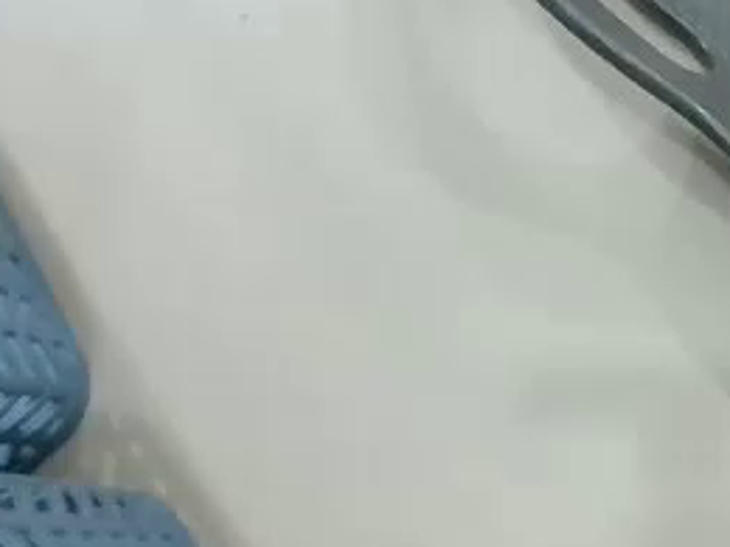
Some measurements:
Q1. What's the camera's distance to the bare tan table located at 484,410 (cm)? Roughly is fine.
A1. That's 25 cm.

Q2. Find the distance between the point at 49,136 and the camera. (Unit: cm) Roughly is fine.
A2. It's roughly 31 cm from the lens.

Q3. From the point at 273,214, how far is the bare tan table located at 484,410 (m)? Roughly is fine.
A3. ~0.08 m

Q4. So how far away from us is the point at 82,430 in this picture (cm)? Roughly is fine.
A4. Close to 29 cm.

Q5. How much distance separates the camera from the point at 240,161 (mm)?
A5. That's 284 mm.

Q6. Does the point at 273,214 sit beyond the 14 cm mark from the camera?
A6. Yes.

